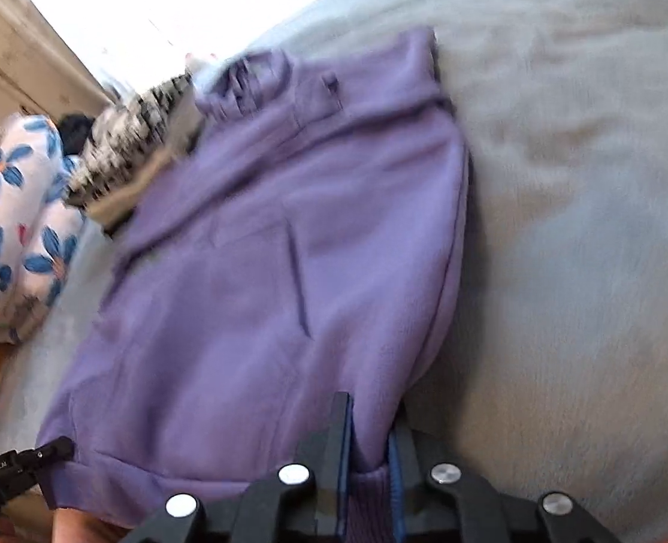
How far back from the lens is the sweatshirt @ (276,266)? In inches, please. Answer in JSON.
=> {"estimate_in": 10.1}
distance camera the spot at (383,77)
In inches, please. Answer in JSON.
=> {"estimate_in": 14.6}
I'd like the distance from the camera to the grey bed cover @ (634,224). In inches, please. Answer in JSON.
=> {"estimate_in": 5.8}
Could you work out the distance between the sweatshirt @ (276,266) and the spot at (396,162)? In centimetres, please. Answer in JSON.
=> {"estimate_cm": 11.5}
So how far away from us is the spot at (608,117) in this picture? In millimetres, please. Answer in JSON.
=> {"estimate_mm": 193}
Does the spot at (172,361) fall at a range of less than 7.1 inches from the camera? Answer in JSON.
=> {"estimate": false}
